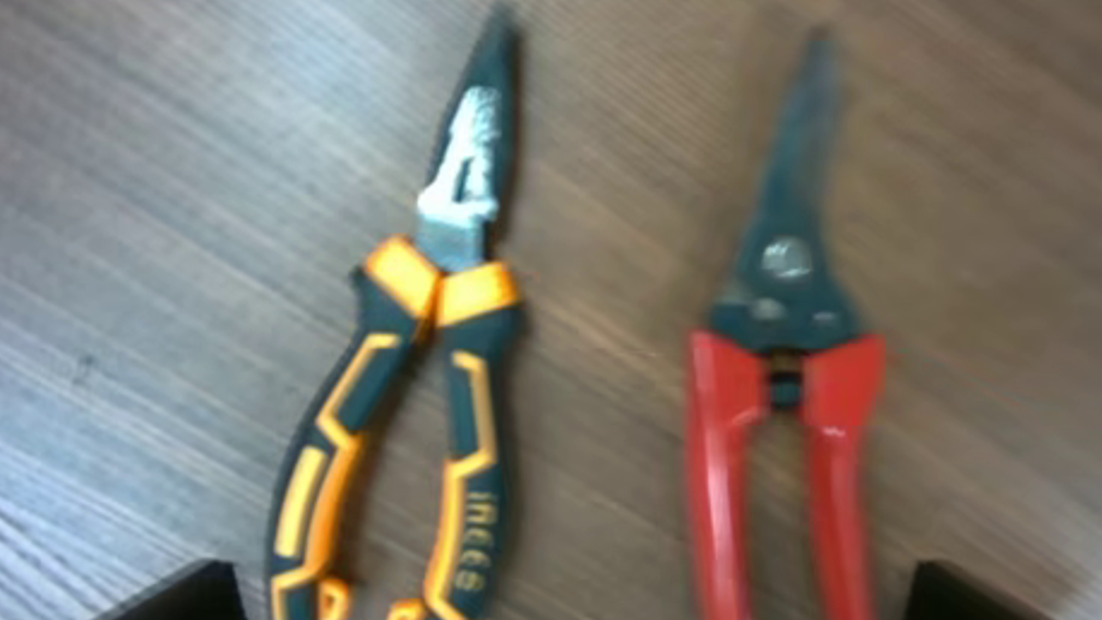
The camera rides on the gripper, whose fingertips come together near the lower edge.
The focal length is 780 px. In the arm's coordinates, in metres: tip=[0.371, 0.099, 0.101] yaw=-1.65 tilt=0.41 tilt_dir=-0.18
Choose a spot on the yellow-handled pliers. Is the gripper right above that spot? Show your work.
Yellow-handled pliers: at (430, 284)
Where the gripper would land: (559, 425)
Offset right in the image: about -0.031 m
Offset up in the image: about 0.038 m
Image right, in the arm's axes = (cos(yaw), sin(yaw)) = (cos(-1.65), sin(-1.65)) = (-0.079, -0.997)
Image up, in the arm's axes = (-sin(yaw), cos(yaw)) = (0.997, -0.079)
Move = offset right * image right + offset up * image up = -0.031 * (-0.079, -0.997) + 0.038 * (0.997, -0.079) = (0.040, 0.028) m
New position = tip + move = (0.371, 0.099) + (0.040, 0.028) = (0.411, 0.127) m
Length of the move = sqrt(0.040^2 + 0.028^2) = 0.049 m
Lined up (within 0.02 m)? 0.049 >= 0.02, so no
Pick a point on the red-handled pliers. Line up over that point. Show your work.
Red-handled pliers: at (783, 352)
Where the gripper would land: (559, 425)
Offset right in the image: about 0.059 m
Offset up in the image: about 0.021 m
Image right, in the arm's axes = (cos(yaw), sin(yaw)) = (cos(-1.65), sin(-1.65)) = (-0.079, -0.997)
Image up, in the arm's axes = (-sin(yaw), cos(yaw)) = (0.997, -0.079)
Move = offset right * image right + offset up * image up = 0.059 * (-0.079, -0.997) + 0.021 * (0.997, -0.079) = (0.016, -0.060) m
New position = tip + move = (0.371, 0.099) + (0.016, -0.060) = (0.387, 0.039) m
Length of the move = sqrt(0.016^2 + (-0.060)^2) = 0.062 m
Lined up to begin with (within 0.02 m)? 0.062 >= 0.02, so no
